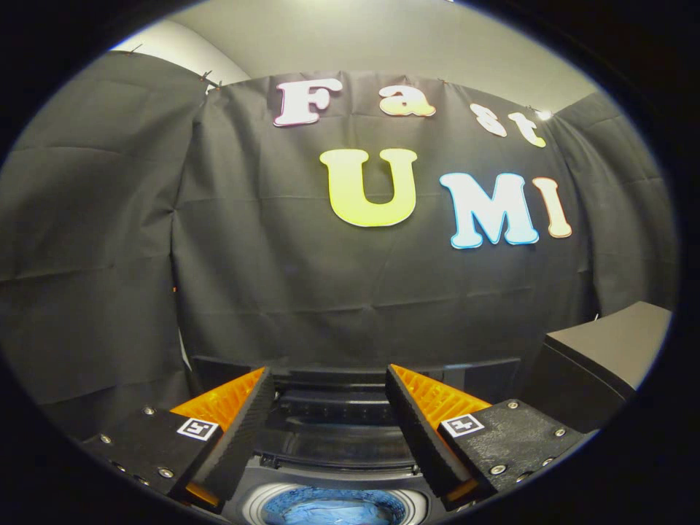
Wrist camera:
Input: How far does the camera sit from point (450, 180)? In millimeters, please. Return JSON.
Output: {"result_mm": 728}
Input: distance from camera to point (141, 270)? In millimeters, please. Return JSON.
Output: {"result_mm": 437}
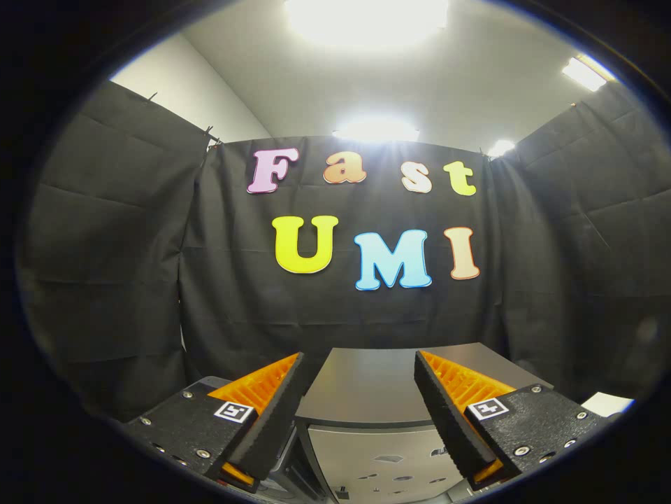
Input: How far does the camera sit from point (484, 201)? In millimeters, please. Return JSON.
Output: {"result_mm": 1061}
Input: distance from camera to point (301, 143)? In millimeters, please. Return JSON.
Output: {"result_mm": 1204}
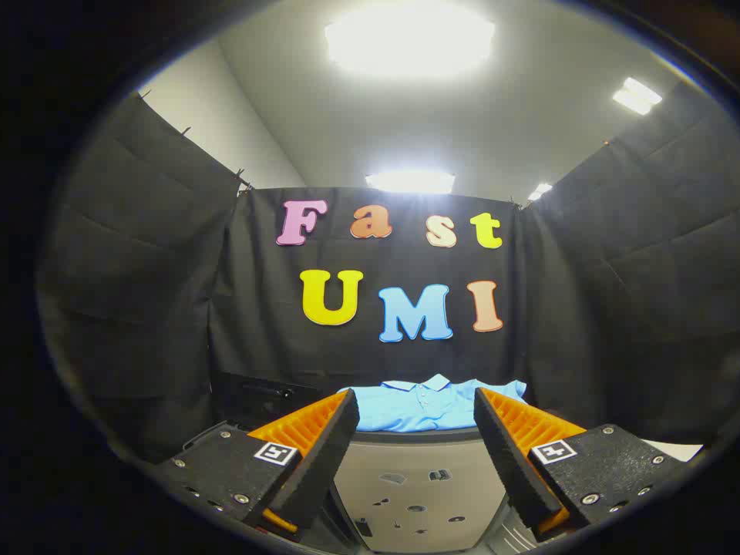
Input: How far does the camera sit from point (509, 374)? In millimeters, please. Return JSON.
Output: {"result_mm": 996}
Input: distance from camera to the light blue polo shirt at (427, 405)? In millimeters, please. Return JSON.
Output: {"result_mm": 455}
